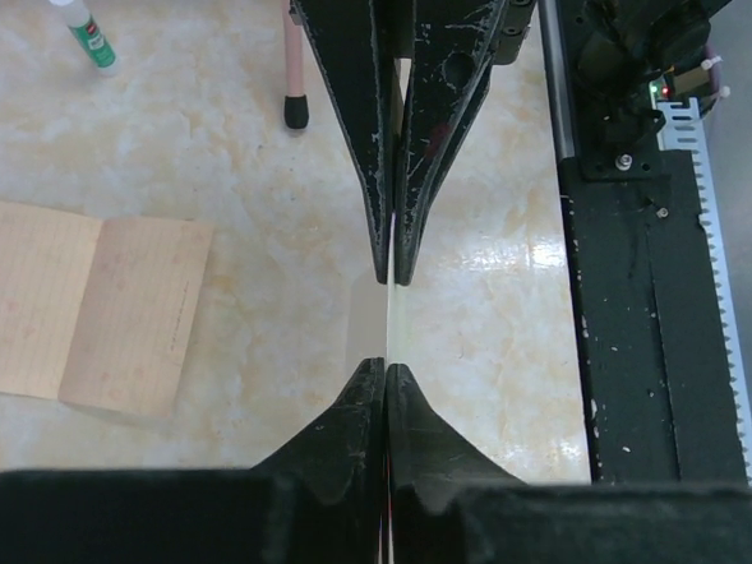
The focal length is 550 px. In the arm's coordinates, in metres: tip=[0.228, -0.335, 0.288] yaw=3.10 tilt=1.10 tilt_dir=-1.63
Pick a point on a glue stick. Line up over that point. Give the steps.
Glue stick: pixel (90, 37)
Where the gripper would land: (370, 415)
Gap right in the picture ~ -0.215 m
Gap up in the picture ~ 0.273 m
Picture right, in the arm's axes = (cos(yaw), sin(yaw)) = (cos(3.10), sin(3.10)) = (-0.999, 0.042)
Picture up, in the arm's axes = (-sin(yaw), cos(yaw)) = (-0.042, -0.999)
Move = gap right * picture right + gap up * picture up = -0.215 * (-0.999, 0.042) + 0.273 * (-0.042, -0.999) = (0.203, -0.282) m
Target = tip + move = (0.228, -0.335) + (0.203, -0.282) = (0.431, -0.617) m
Distance to move = sqrt(0.203**2 + (-0.282)**2) = 0.347 m
Lined up already (within 0.02 m)? 0.347 >= 0.02, so no
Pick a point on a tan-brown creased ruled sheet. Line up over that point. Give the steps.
Tan-brown creased ruled sheet: pixel (60, 319)
Where the gripper would land: (370, 415)
Gap right in the picture ~ -0.232 m
Gap up in the picture ~ 0.067 m
Picture right, in the arm's axes = (cos(yaw), sin(yaw)) = (cos(3.10), sin(3.10)) = (-0.999, 0.042)
Picture up, in the arm's axes = (-sin(yaw), cos(yaw)) = (-0.042, -0.999)
Move = gap right * picture right + gap up * picture up = -0.232 * (-0.999, 0.042) + 0.067 * (-0.042, -0.999) = (0.229, -0.077) m
Target = tip + move = (0.228, -0.335) + (0.229, -0.077) = (0.457, -0.412) m
Distance to move = sqrt(0.229**2 + (-0.077)**2) = 0.242 m
Lined up already (within 0.02 m)? 0.242 >= 0.02, so no
